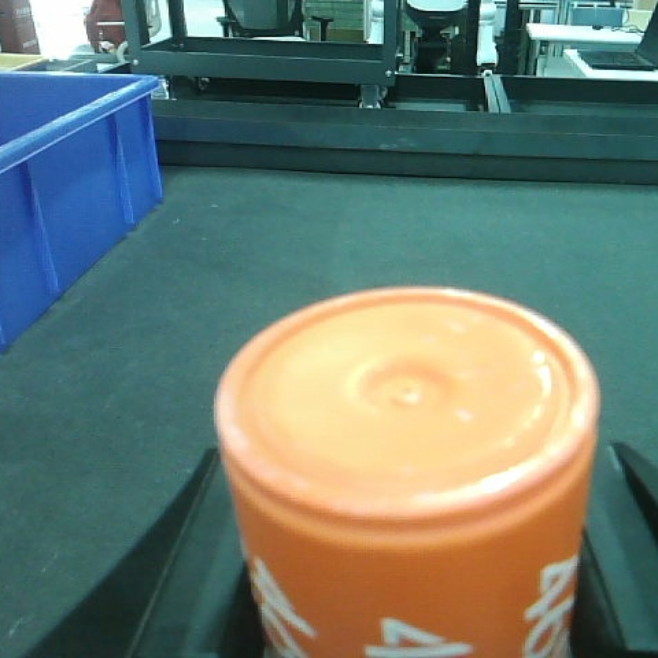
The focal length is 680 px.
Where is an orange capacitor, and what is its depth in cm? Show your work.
Pixel: (409, 411)
Edge pixels: (226, 472), (591, 472)
Size in the image = 591 - 226 = 365 px
Actual size ≈ 4.1 cm
Distance = focal length * actual size / size in the image = 680 * 4.1 / 365 = 7.6 cm
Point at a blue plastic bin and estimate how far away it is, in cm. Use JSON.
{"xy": [44, 192], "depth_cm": 67.7}
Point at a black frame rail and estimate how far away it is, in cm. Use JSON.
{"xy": [517, 129], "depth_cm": 109.1}
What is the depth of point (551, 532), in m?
0.075
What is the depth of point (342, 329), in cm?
9.6
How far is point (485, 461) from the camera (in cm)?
7.4
